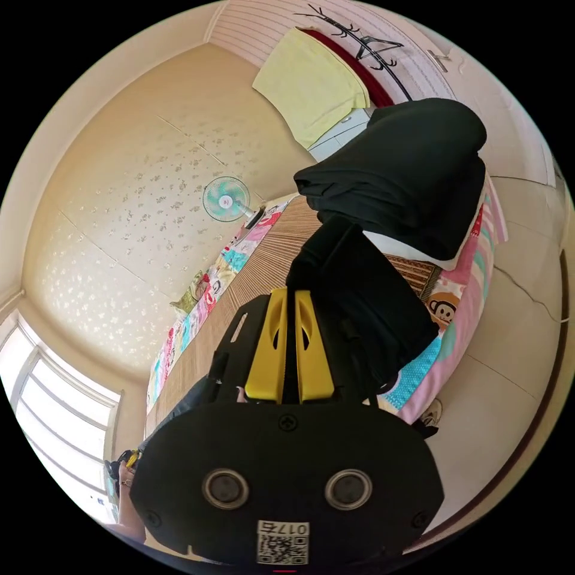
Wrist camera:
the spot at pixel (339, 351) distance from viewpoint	2.9 inches
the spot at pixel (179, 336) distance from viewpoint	43.3 inches
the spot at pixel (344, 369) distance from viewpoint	2.6 inches
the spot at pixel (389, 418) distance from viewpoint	1.7 inches
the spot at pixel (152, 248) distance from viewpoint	45.3 inches
